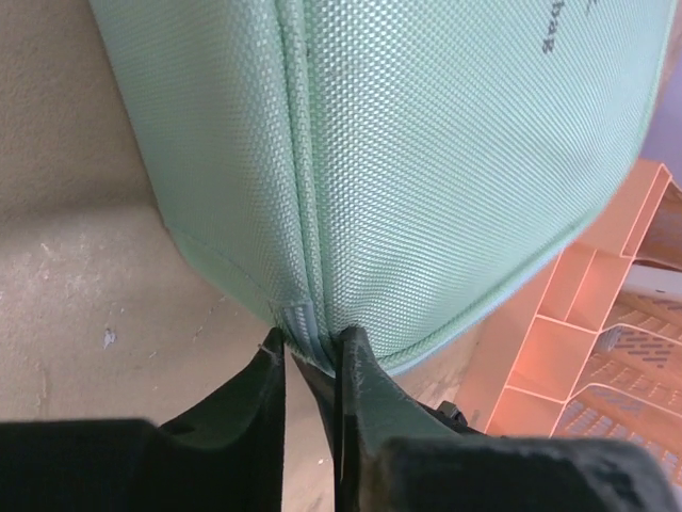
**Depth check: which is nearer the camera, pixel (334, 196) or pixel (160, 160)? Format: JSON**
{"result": "pixel (334, 196)"}

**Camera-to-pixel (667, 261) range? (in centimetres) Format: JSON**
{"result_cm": 62.0}

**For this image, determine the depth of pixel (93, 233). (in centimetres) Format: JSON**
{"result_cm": 16.5}

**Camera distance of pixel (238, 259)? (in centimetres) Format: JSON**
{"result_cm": 13.7}

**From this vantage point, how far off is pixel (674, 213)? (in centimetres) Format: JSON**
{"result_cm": 60.5}

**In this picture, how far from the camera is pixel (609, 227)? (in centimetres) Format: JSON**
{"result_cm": 39.8}

